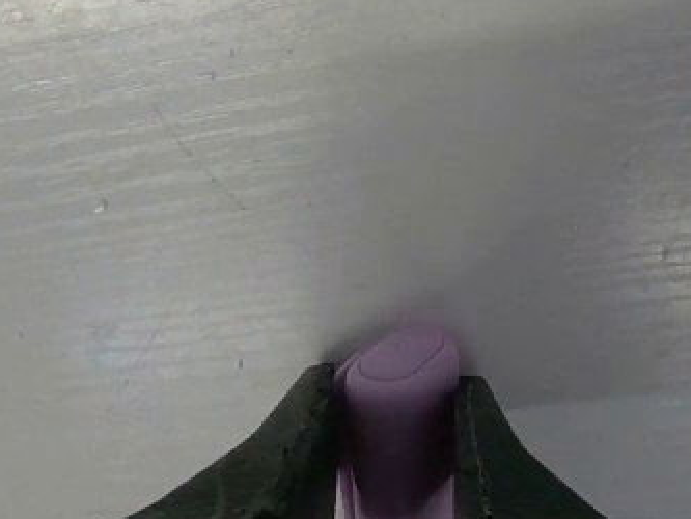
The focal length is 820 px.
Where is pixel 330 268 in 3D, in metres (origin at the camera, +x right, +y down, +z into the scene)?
(-0.002, 0.002, 0.142)

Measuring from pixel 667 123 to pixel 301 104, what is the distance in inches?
2.28

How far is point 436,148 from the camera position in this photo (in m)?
0.132

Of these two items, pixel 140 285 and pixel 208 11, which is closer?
pixel 208 11

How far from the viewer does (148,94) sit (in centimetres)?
13.4

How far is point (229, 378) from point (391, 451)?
0.123ft

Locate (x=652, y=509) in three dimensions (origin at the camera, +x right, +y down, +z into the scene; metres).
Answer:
(0.061, 0.050, 0.155)

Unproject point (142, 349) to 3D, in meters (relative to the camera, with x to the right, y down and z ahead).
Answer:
(-0.037, 0.017, 0.153)

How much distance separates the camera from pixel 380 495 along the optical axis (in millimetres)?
135

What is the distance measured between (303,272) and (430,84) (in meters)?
0.039

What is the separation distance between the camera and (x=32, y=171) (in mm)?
142

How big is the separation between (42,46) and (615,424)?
0.118 m

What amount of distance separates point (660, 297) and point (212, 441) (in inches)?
3.47

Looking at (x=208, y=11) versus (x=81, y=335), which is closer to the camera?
(x=208, y=11)

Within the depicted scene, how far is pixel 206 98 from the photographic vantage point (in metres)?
0.133

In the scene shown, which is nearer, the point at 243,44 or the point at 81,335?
the point at 243,44

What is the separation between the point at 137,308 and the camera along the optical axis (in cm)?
15.0

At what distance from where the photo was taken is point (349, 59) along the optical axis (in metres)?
0.128

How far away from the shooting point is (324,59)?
128mm

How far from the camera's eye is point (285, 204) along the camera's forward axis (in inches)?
5.45
